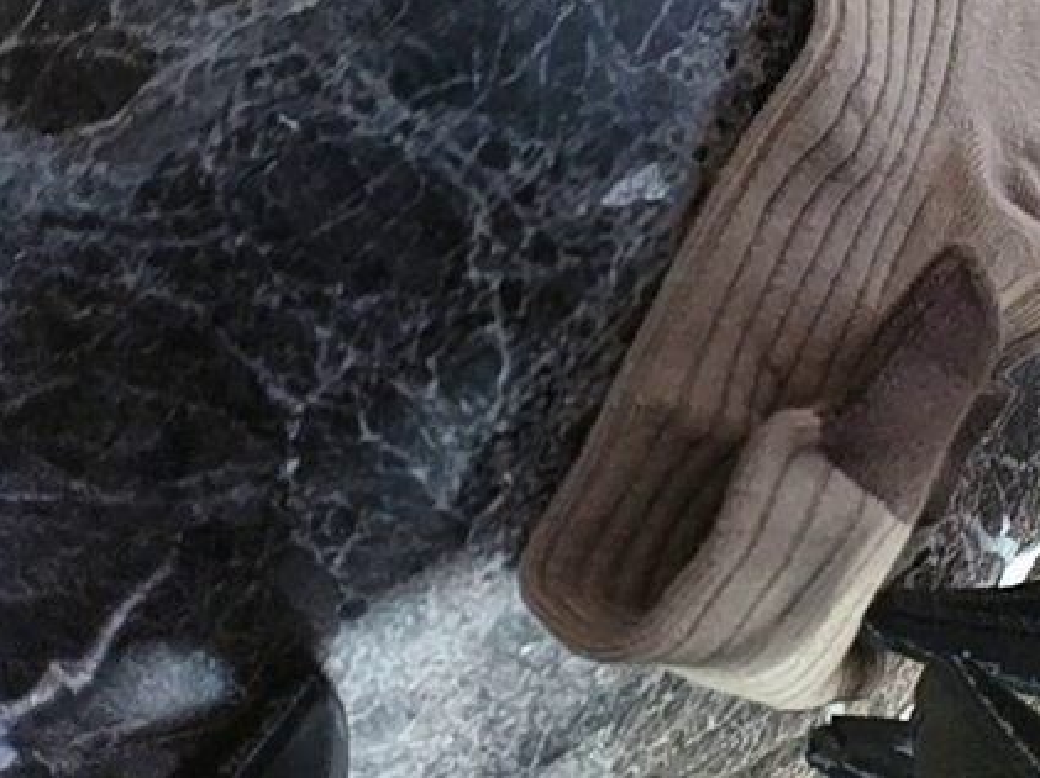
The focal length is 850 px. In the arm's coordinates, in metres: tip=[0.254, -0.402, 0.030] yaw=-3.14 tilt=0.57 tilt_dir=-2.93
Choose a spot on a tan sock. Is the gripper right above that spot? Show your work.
Tan sock: pixel (720, 537)
Spot straight below the gripper: (540, 619)
Error right in the image ≈ 0.014 m
Error up in the image ≈ 0.021 m
Image right, in the arm's axes = (cos(yaw), sin(yaw)) = (cos(-3.14), sin(-3.14)) = (-1.000, -0.002)
Image up, in the arm's axes = (-sin(yaw), cos(yaw)) = (0.002, -1.000)
Move = error right * image right + error up * image up = 0.014 * (-1.000, -0.002) + 0.021 * (0.002, -1.000) = (-0.014, -0.021) m
New position = tip + move = (0.254, -0.402) + (-0.014, -0.021) = (0.240, -0.423) m
Length of the move = sqrt((-0.014)^2 + (-0.021)^2) = 0.025 m
Lined up (within 0.02 m)? 0.025 >= 0.02, so no
